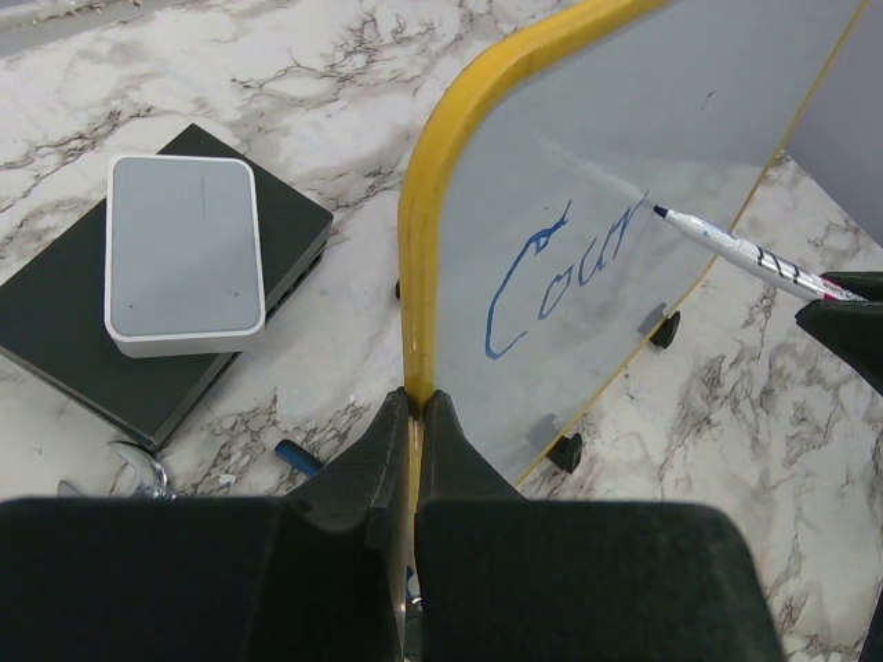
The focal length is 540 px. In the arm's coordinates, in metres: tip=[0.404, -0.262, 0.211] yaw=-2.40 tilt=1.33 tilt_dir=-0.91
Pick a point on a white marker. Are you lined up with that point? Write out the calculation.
White marker: at (762, 262)
Spot straight below the gripper: (421, 406)
Gap right in the picture ≈ 0.125 m
Gap up in the picture ≈ 0.063 m
Picture right, in the arm's axes = (cos(yaw), sin(yaw)) = (cos(-2.40), sin(-2.40)) = (-0.737, -0.675)
Picture up, in the arm's axes = (-sin(yaw), cos(yaw)) = (0.675, -0.737)
Move = gap right * picture right + gap up * picture up = 0.125 * (-0.737, -0.675) + 0.063 * (0.675, -0.737) = (-0.050, -0.131) m
Goal = tip + move = (0.404, -0.262) + (-0.050, -0.131) = (0.354, -0.393) m
Length of the move = sqrt((-0.050)^2 + (-0.131)^2) = 0.140 m
Lined up (within 0.02 m)? 0.140 >= 0.02, so no
